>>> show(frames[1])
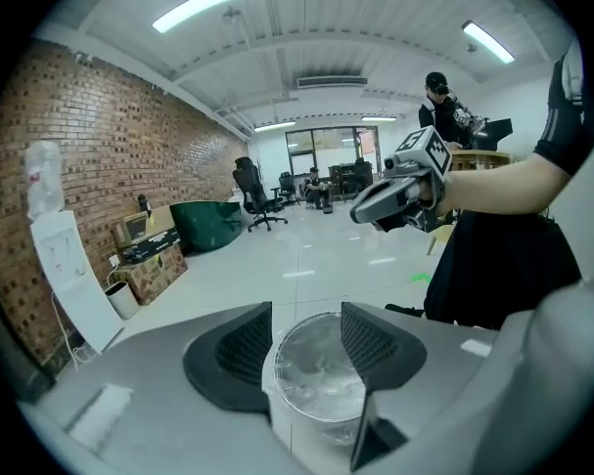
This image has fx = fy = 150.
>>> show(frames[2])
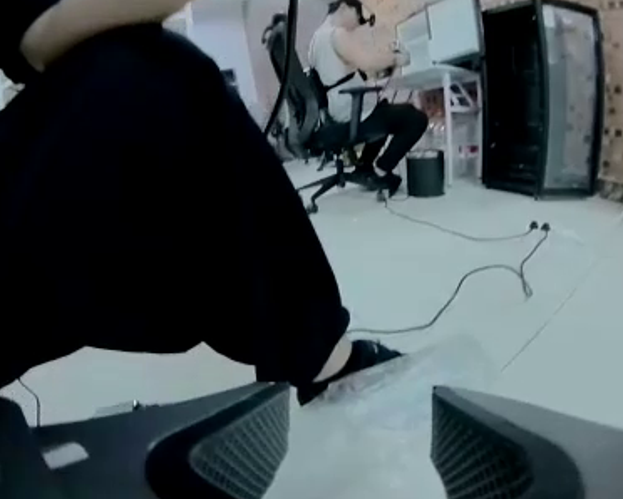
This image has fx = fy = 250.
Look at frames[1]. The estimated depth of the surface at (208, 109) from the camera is 2214 mm.
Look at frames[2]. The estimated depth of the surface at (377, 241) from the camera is 914 mm.
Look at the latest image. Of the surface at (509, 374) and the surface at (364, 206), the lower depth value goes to the surface at (509, 374).
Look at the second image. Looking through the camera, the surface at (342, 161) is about 1641 mm away.
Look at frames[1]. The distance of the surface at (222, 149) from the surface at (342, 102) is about 3335 mm.
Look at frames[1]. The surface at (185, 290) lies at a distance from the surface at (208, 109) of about 3428 mm.
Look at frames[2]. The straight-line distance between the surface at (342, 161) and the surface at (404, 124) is 466 mm.
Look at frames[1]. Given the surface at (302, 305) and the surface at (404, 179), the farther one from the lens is the surface at (302, 305).
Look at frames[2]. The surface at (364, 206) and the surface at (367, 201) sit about 105 mm from each other.
